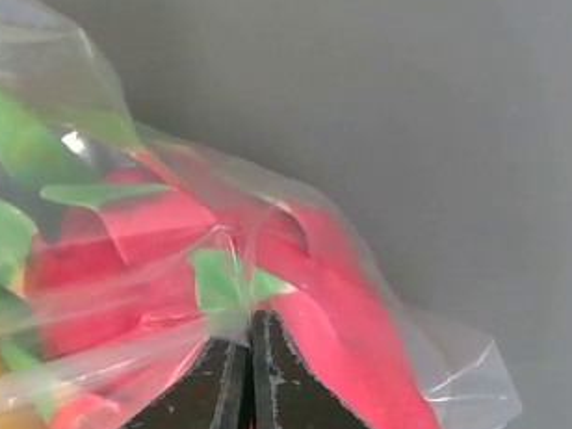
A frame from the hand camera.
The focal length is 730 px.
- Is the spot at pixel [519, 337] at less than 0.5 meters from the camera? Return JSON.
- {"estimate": true}
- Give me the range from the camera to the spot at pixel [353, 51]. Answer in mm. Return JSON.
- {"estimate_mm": 259}
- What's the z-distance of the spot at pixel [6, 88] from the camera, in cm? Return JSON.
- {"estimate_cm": 25.8}
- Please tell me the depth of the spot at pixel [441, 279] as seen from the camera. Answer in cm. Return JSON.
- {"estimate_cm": 25.8}
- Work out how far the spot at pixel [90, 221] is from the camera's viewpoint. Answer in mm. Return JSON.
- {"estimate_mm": 219}
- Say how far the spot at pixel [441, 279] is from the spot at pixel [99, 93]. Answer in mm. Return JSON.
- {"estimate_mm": 138}
